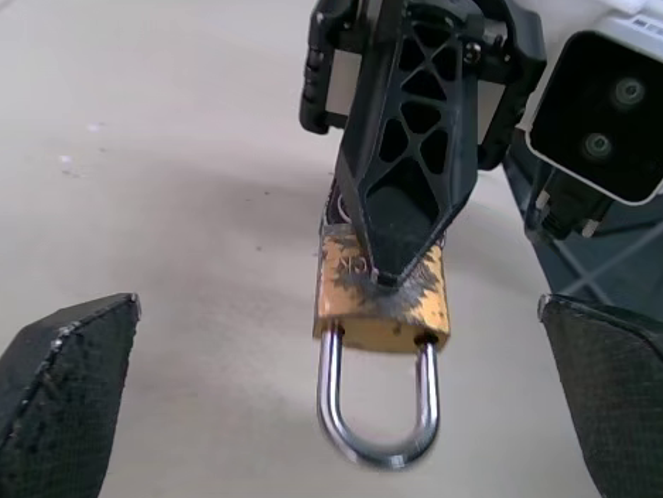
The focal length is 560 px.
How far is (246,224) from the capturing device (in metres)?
0.278

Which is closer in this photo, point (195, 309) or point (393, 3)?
point (393, 3)

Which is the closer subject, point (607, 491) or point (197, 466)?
point (607, 491)

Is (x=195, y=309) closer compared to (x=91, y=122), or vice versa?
(x=195, y=309)

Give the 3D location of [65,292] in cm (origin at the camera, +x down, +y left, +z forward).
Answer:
(1.7, 10.5, 21.2)

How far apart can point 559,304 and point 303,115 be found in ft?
0.309

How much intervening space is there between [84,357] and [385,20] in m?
0.097

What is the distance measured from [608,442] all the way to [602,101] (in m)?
0.105

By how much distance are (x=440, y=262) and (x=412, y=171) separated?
0.019m

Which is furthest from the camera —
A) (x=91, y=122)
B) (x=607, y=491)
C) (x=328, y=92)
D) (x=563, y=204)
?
(x=91, y=122)

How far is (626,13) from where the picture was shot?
0.155 metres

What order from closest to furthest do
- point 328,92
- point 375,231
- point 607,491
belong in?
point 607,491
point 375,231
point 328,92

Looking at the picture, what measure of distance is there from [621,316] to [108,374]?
0.077 metres

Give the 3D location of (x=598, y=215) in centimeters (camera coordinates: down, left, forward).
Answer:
(-1.1, -8.6, 18.8)

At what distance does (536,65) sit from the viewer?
14.4cm

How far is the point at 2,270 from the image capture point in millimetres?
210

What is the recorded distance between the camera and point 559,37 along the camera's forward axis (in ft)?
0.526

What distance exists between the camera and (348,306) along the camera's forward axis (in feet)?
0.339

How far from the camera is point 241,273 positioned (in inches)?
9.89

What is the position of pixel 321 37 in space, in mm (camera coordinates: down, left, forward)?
(-54, 3, 144)

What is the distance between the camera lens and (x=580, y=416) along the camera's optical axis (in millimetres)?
90

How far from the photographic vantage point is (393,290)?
0.106 meters
